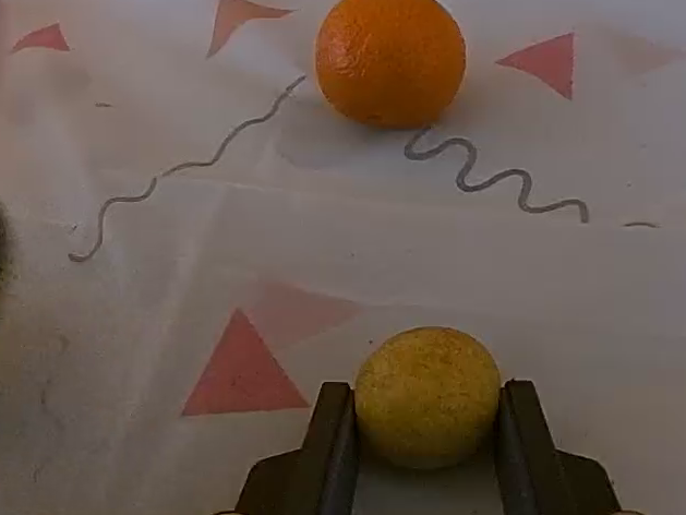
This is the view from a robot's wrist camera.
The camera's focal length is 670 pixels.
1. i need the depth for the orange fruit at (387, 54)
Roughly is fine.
6 in
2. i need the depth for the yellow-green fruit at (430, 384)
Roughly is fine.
4 in
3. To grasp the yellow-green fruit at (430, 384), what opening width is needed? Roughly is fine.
1 in
